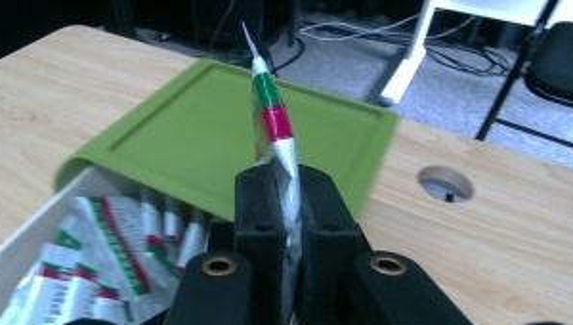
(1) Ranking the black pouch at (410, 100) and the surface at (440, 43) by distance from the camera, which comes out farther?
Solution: This photo doesn't show any black pouch.
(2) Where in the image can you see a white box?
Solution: (14, 264)
